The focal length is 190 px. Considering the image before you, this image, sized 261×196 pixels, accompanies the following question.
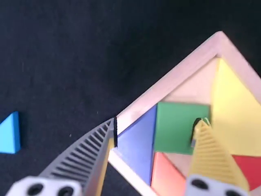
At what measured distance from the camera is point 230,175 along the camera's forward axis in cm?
7.9

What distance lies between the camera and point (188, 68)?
12.3cm

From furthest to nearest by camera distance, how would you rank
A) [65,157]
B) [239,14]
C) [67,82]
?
1. [67,82]
2. [239,14]
3. [65,157]

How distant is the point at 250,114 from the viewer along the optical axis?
0.418 feet

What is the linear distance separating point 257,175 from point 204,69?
8.9 cm

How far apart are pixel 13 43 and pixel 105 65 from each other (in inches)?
2.78

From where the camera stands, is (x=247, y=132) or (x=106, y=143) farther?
(x=247, y=132)

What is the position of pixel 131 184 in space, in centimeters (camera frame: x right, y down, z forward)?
(0.5, 7.4, 15.6)

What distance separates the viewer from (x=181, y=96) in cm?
12.9

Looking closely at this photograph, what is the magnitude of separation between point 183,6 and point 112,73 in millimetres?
63

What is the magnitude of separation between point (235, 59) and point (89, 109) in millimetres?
107

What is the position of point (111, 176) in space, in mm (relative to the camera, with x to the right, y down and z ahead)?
(-12, 67, 156)

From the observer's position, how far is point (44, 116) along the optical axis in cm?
15.0

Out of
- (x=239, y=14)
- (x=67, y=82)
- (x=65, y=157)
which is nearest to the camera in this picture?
(x=65, y=157)

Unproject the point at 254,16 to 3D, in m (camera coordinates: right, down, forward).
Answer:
(0.081, -0.050, 0.116)

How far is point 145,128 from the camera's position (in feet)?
0.447

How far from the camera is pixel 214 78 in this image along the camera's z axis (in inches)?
4.90

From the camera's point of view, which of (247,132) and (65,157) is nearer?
(65,157)

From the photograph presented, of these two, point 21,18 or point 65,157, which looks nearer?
point 65,157

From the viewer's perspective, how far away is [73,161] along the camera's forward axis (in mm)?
87

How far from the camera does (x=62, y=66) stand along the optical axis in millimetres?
138

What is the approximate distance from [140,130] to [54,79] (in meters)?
0.075

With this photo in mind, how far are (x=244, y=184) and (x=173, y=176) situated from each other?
7.1 centimetres
